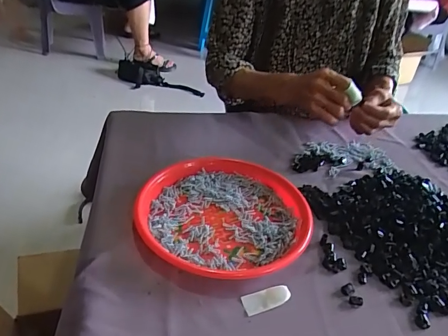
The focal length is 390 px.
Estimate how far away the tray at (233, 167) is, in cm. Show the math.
Endpoints: (133, 217), (312, 217)
Actual size ≈ 25.5 cm
Size in pixels = 312 - 133 = 179 px
Distance = focal length · actual size / size in pixels = 390 · 25.5 / 179 = 55.6 cm
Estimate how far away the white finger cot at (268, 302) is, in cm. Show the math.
Endpoints: (243, 307), (289, 291)
Actual size ≈ 5.7 cm
Size in pixels = √((289 - 243)² + (307 - 291)²) = 49 px
Distance = focal length · actual size / size in pixels = 390 · 5.7 / 49 = 45.4 cm
